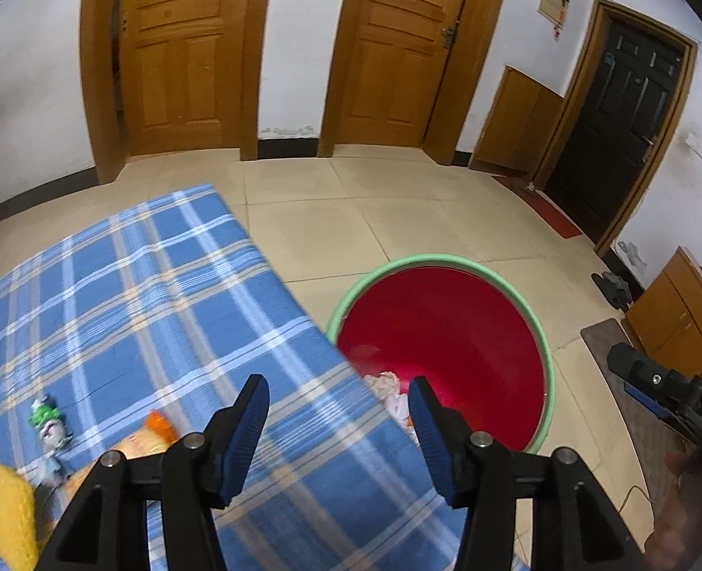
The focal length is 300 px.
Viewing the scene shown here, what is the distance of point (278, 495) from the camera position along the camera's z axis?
0.449ft

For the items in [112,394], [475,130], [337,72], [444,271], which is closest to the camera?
[112,394]

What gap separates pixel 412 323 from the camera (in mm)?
400

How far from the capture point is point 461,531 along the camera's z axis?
0.431 feet

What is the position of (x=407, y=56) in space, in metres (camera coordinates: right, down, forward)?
(0.373, -1.491, 1.542)

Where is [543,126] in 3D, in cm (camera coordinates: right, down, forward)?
(156.6, -131.1, 186.3)

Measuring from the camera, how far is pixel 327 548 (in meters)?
0.119

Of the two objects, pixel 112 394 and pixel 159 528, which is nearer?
pixel 159 528

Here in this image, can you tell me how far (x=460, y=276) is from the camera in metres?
0.334

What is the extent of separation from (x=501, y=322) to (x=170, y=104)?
1968mm

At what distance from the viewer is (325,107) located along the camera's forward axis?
58.43 inches

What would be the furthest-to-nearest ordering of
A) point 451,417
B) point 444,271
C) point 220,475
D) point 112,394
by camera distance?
point 444,271 > point 112,394 > point 451,417 > point 220,475

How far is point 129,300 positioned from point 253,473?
17.3 centimetres

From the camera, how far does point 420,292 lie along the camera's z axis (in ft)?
1.167

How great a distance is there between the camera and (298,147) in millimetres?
1611

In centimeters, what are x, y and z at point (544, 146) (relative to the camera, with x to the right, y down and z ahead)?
(164.6, -120.2, 201.0)

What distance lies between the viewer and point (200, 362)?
0.604 ft

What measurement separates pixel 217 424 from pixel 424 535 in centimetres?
14.3

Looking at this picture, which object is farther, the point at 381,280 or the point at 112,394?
the point at 381,280

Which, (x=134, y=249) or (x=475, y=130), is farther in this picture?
(x=475, y=130)

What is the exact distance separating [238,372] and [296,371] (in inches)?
1.55

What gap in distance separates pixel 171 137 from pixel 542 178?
2855 millimetres

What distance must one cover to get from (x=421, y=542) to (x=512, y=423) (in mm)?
217
